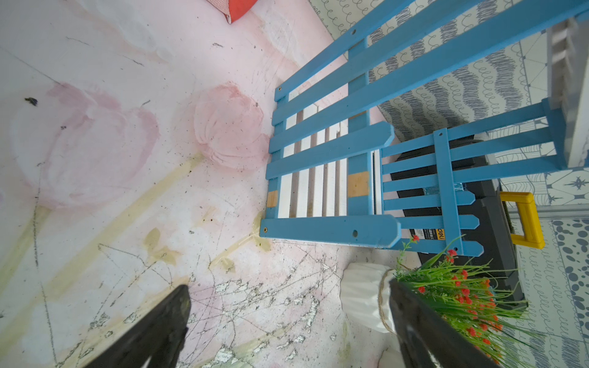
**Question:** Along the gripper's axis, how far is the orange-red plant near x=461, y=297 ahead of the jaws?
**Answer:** Roughly 0.10 m.

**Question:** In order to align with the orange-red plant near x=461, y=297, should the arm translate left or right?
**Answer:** The orange-red plant near x=461, y=297? right.

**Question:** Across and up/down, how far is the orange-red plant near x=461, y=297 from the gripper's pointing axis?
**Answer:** Move 0.21 m right and 0.15 m down.

